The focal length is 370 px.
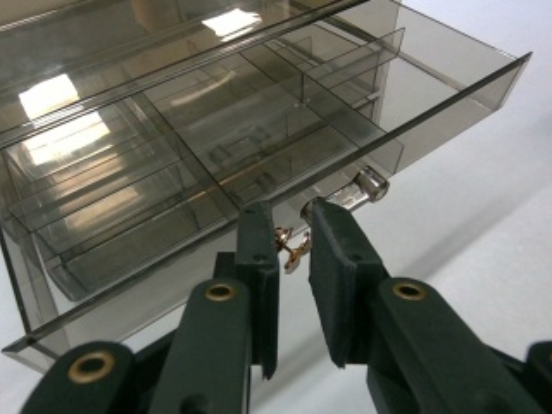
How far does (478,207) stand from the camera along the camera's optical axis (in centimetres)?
23.9

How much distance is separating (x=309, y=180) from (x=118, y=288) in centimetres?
6.1

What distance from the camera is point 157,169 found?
7.43 inches

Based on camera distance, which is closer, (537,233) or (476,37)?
(537,233)

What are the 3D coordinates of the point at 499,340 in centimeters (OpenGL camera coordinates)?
(10.8, -6.5, -18.5)

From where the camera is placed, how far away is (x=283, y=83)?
20.5 centimetres

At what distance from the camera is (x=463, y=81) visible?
19.9cm

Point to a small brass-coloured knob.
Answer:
[292, 256]

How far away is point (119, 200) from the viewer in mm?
186

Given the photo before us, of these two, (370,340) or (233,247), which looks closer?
(370,340)

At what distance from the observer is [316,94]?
8.76 inches

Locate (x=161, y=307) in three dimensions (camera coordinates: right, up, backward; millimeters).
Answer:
(-29, -26, -93)

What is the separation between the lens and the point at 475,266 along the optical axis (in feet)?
0.696

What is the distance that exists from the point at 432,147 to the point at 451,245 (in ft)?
0.251

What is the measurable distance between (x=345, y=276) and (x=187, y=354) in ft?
0.112

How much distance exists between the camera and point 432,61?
8.25 inches

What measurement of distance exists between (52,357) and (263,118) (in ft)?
0.514

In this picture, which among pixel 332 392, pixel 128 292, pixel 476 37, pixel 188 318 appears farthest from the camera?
pixel 476 37
